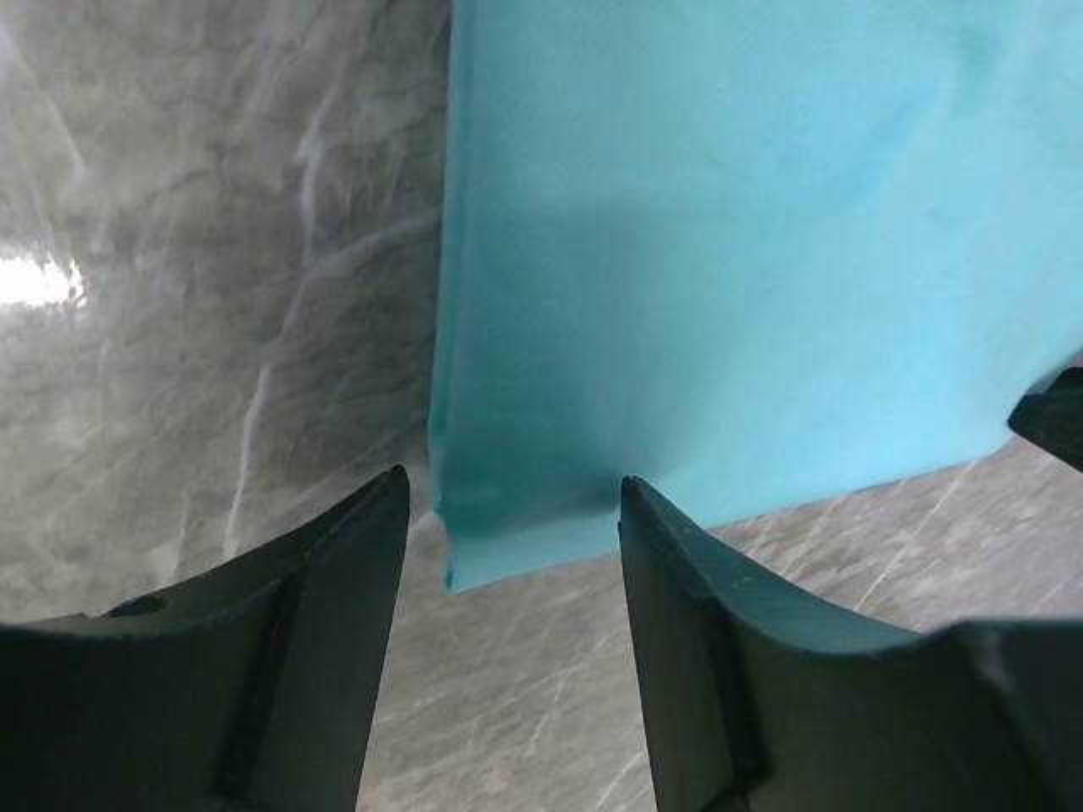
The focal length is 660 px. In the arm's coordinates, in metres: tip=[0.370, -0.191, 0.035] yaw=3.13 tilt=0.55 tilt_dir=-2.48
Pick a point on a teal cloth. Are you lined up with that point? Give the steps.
Teal cloth: pixel (765, 237)
Spot straight below the gripper: (497, 466)
Error right in the picture ≈ 0.065 m
Error up in the picture ≈ 0.048 m
Picture right, in the arm's axes = (cos(yaw), sin(yaw)) = (cos(3.13), sin(3.13)) = (-1.000, 0.012)
Picture up, in the arm's axes = (-sin(yaw), cos(yaw)) = (-0.012, -1.000)
Move = error right * picture right + error up * picture up = 0.065 * (-1.000, 0.012) + 0.048 * (-0.012, -1.000) = (-0.066, -0.047) m
Goal = tip + move = (0.370, -0.191) + (-0.066, -0.047) = (0.304, -0.238) m
Length of the move = sqrt((-0.066)^2 + (-0.047)^2) = 0.081 m
Lined up (within 0.02 m)? 0.081 >= 0.02, so no
